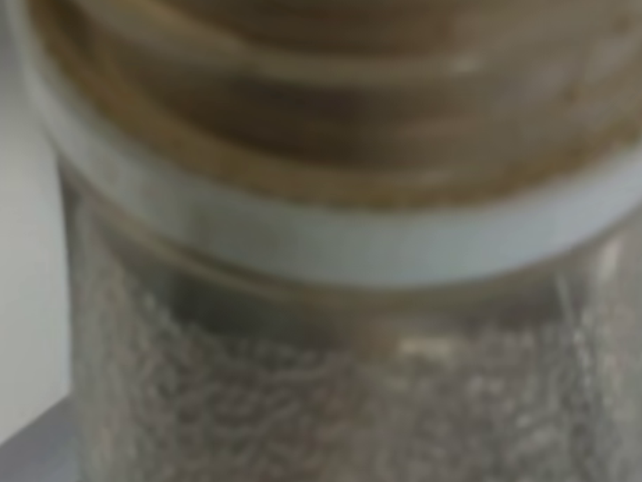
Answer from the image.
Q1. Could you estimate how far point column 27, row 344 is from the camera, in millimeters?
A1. 280 millimeters

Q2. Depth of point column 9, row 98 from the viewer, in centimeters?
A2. 20.7 centimeters

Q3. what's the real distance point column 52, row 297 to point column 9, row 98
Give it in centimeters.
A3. 8.7 centimeters

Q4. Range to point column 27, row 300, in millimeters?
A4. 264 millimeters

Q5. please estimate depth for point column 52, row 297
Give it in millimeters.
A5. 275 millimeters

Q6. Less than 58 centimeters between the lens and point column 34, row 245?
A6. yes

